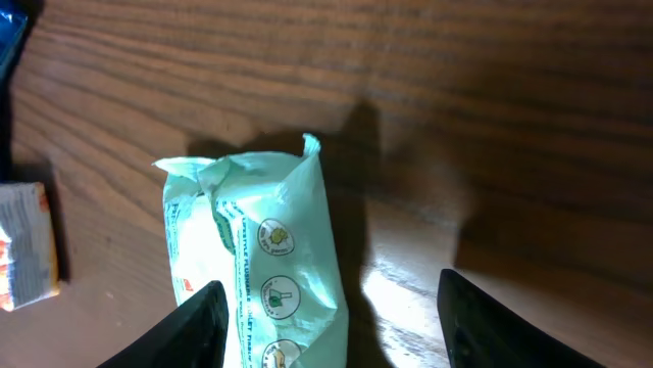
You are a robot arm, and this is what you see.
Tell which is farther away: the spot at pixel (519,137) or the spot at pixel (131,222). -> The spot at pixel (131,222) is the more distant one.
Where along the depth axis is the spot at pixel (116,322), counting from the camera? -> That's 19.7 centimetres.
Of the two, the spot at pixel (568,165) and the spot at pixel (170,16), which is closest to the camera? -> Looks like the spot at pixel (568,165).
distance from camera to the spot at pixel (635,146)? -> I'd say 8.1 centimetres.
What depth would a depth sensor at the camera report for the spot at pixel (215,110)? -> About 13.7 centimetres.
